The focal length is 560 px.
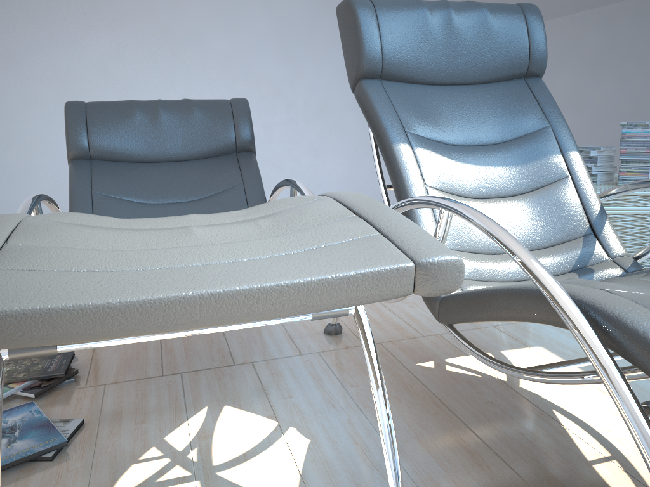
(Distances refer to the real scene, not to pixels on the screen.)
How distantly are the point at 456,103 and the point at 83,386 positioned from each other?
1.58 meters

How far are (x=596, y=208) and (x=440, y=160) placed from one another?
0.52 m

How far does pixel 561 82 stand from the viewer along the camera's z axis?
4.03 meters

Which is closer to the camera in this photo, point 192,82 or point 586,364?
point 586,364

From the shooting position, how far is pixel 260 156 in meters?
4.21

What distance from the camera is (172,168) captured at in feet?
7.22

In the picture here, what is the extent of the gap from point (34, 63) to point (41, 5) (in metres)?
0.36

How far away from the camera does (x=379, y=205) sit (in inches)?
37.2

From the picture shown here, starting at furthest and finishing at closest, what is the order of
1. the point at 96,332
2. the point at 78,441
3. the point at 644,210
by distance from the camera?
the point at 644,210, the point at 78,441, the point at 96,332

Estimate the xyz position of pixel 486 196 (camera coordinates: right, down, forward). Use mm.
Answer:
(507, -146, 1767)

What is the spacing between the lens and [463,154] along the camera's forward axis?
180cm

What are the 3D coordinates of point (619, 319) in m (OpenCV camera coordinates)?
(0.46, 0.12, 0.89)

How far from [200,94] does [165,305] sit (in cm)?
364

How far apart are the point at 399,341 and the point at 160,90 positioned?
267 cm

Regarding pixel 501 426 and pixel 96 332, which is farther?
pixel 501 426

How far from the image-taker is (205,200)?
2.07m

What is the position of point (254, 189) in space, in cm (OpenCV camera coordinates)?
(-26, -20, 209)

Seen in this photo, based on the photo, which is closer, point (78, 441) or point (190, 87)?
point (78, 441)

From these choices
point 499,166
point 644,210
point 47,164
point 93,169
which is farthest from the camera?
point 47,164

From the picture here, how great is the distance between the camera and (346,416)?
1654 mm

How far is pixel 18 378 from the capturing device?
6.01 ft

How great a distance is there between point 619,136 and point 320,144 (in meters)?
2.05

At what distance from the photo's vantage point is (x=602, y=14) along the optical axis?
362cm
